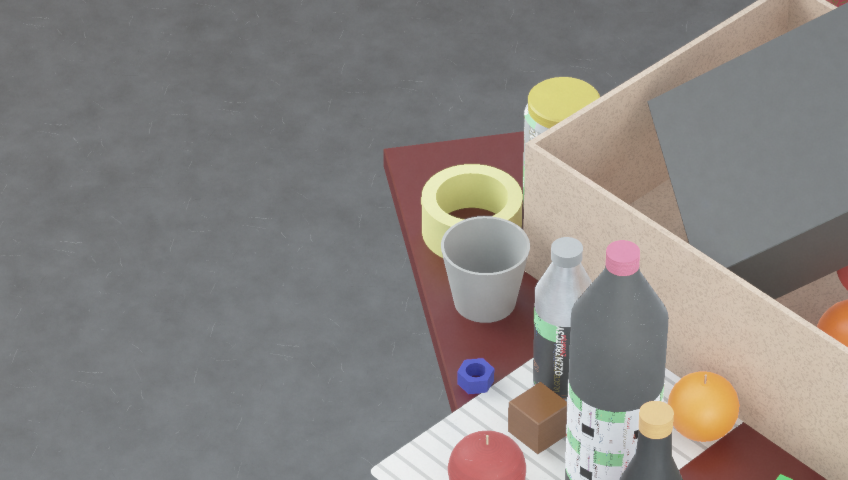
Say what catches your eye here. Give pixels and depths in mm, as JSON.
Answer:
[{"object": "cup", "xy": [485, 266], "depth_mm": 2872}, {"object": "block", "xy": [538, 417], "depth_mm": 2674}]

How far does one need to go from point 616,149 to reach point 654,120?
7.5 centimetres

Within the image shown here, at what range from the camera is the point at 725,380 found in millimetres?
2690

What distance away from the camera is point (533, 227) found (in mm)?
2846

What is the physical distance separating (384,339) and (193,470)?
359mm

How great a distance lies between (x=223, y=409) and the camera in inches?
150.49

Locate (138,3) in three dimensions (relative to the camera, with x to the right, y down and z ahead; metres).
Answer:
(-0.465, -0.385, 4.528)

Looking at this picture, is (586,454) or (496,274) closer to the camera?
(586,454)

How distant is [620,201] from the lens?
2718 mm

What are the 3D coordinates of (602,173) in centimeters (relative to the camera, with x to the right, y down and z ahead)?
(18.6, -6.9, 290.2)

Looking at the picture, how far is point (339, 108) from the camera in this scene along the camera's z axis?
14.166 ft

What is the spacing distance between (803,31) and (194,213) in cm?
152.5

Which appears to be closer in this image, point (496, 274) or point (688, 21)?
point (496, 274)

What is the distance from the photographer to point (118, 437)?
12.414 feet

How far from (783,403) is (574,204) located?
294 millimetres

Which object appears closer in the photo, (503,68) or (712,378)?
(712,378)

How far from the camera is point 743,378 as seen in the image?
8.838ft

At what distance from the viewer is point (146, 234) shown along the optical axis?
409.8 centimetres
